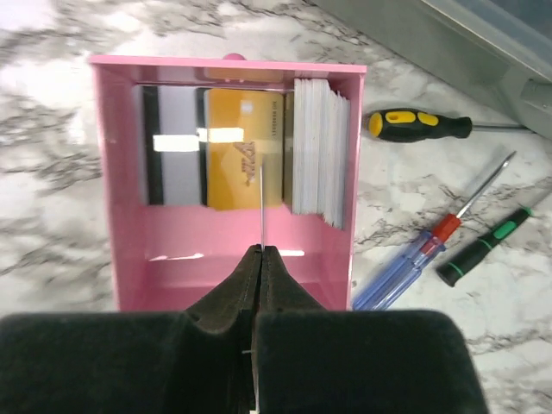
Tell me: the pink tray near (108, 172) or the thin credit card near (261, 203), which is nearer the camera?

Looks like the pink tray.

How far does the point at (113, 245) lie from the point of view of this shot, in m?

Close to 0.197 m.

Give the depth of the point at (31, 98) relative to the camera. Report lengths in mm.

The depth is 241 mm.

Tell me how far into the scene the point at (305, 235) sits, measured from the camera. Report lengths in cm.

Maybe 28.5 cm.

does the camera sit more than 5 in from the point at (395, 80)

Yes

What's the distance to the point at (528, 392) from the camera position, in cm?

It's about 36.0 cm away.

